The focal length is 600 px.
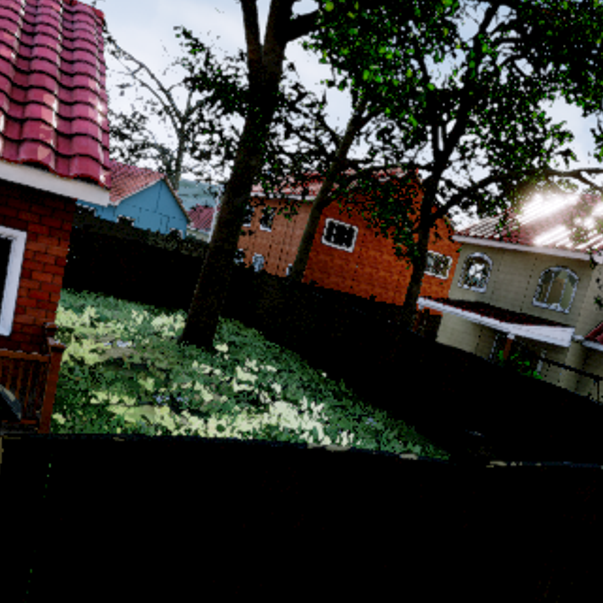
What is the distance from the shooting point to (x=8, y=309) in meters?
8.96

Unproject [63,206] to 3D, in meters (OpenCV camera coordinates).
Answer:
(-3.06, -1.15, 9.05)

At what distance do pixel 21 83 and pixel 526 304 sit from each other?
19.2m

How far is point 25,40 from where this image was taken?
10.9m

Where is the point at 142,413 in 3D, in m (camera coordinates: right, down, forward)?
(-2.82, 2.18, 11.64)

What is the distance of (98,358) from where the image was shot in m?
15.2

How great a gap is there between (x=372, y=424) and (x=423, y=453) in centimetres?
238

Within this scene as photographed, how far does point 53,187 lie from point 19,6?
4858mm

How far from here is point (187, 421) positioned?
1175 centimetres

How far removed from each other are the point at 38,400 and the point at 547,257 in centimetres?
2011

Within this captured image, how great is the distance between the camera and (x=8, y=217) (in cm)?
884

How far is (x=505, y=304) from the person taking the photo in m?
24.7

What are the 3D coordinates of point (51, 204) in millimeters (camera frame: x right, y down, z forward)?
(-3177, -1168, 9003)

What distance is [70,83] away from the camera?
10.4 metres

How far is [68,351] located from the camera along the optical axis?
14.8m

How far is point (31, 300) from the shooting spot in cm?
906
